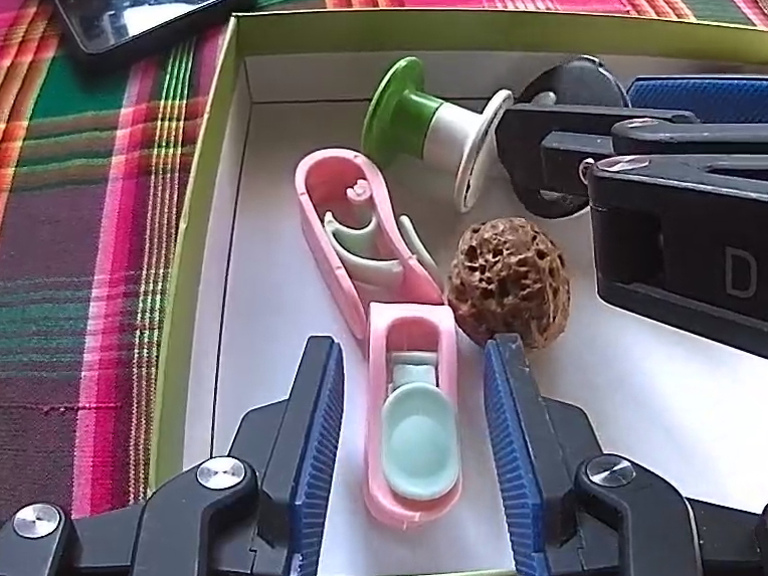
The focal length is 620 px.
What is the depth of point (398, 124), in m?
0.158
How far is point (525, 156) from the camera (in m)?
0.137
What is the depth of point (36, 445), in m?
0.122
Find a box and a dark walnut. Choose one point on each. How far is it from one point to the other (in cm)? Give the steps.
Box: at (733, 426), depth ≈ 13.3 cm
Dark walnut: at (510, 272), depth ≈ 12.8 cm
Gap in the image plane ≈ 7.3 cm
Depth gap = 13.3 - 12.8 = 0.5 cm
Straight-line distance = sqrt(gap in the image plane^2 + depth gap^2) = sqrt(7.3^2 + 0.5^2) = 7.3 cm
